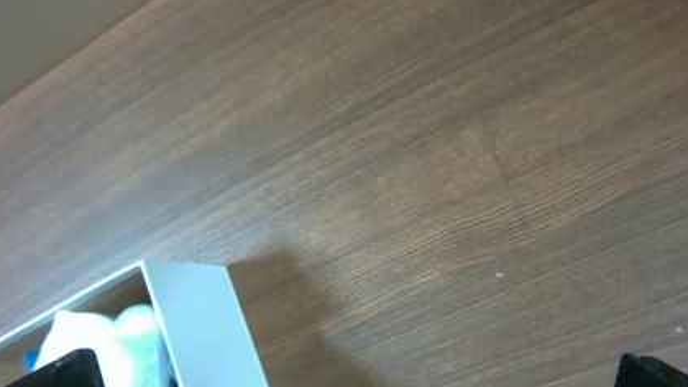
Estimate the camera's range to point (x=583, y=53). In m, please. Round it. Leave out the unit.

0.39

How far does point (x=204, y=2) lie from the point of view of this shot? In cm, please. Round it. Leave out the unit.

53

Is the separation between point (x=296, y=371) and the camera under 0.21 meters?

No

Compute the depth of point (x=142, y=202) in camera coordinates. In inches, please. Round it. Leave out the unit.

20

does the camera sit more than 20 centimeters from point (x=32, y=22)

Yes

